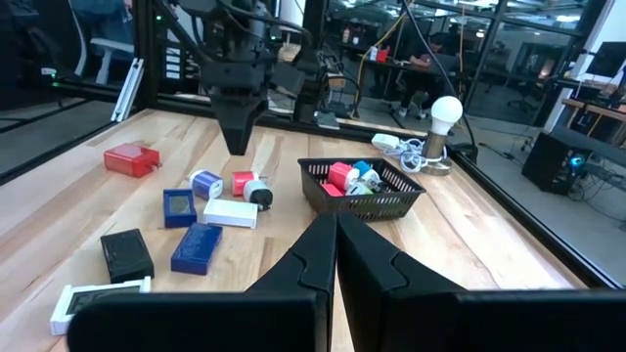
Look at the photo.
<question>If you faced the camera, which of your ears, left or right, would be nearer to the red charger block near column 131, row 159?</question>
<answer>right</answer>
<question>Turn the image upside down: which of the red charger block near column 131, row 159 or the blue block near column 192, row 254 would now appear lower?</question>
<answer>the red charger block</answer>
